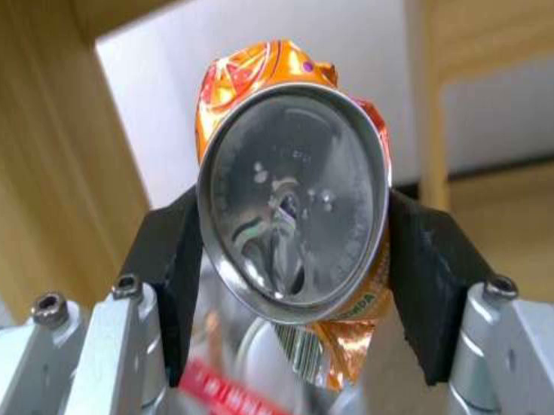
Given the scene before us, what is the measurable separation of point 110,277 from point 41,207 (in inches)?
7.33

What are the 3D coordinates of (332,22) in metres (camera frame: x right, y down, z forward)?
(0.141, -0.357, 0.951)

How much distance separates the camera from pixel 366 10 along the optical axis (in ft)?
3.04

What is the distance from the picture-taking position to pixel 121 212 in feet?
2.67

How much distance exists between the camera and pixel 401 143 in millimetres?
1042

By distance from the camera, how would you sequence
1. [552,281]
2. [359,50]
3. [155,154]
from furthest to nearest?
[155,154] > [359,50] > [552,281]

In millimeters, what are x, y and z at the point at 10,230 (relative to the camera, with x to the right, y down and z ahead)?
(-431, 28, 564)

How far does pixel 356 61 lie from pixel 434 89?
1.751 feet

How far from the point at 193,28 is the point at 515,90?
0.83m

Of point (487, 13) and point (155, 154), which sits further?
point (155, 154)

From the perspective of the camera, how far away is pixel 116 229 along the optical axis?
30.99 inches

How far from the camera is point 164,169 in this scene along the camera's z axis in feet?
4.00

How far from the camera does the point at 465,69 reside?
462mm

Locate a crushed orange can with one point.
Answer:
(292, 195)

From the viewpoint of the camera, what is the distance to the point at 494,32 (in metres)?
0.44

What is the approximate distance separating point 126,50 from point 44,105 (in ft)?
1.57

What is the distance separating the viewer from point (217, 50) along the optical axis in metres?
1.03

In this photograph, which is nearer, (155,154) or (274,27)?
(274,27)
